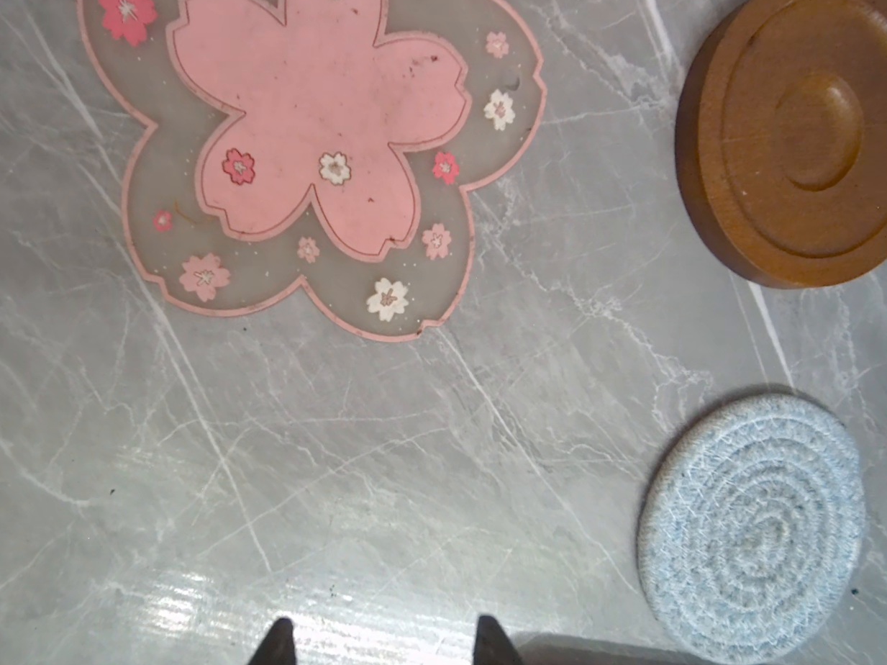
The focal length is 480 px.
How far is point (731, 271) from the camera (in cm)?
19.5
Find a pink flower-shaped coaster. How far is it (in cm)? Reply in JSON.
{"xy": [328, 79], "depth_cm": 16.4}
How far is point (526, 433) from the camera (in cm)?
18.9
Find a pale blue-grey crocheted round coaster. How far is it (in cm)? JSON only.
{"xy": [750, 529], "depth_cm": 20.1}
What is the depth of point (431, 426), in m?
0.18
